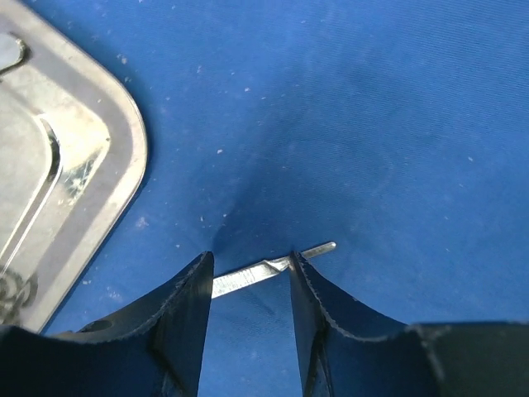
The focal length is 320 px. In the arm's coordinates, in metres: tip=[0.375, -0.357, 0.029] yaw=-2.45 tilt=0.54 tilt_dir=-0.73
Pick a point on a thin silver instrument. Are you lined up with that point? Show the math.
Thin silver instrument: pixel (265, 269)
Spot straight below the gripper: (253, 249)
Error right in the image ≈ 0.006 m
Error up in the image ≈ -0.010 m
Image right, in the arm's axes = (cos(yaw), sin(yaw)) = (cos(-2.45), sin(-2.45)) = (-0.770, -0.638)
Image up, in the arm's axes = (-sin(yaw), cos(yaw)) = (0.638, -0.770)
Move = error right × image right + error up × image up = 0.006 × (-0.770, -0.638) + (-0.010) × (0.638, -0.770) = (-0.011, 0.004) m
New position = tip + move = (0.375, -0.357) + (-0.011, 0.004) = (0.364, -0.353) m
Distance to move = √((-0.011)² + 0.004²) = 0.012 m
Lined up (within 0.02 m)? 0.012 < 0.02, so yes
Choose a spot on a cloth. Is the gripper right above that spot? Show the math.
Cloth: pixel (360, 124)
Spot straight below the gripper: (253, 249)
Error right in the image ≈ 0.045 m
Error up in the image ≈ 0.059 m
Image right, in the arm's axes = (cos(yaw), sin(yaw)) = (cos(-2.45), sin(-2.45)) = (-0.770, -0.638)
Image up, in the arm's axes = (-sin(yaw), cos(yaw)) = (0.638, -0.770)
Move = error right × image right + error up × image up = 0.045 × (-0.770, -0.638) + 0.059 × (0.638, -0.770) = (0.003, -0.074) m
New position = tip + move = (0.375, -0.357) + (0.003, -0.074) = (0.378, -0.431) m
Distance to move = √(0.003² + (-0.074)²) = 0.074 m
Lined up (within 0.02 m)? 0.074 ≥ 0.02, so no
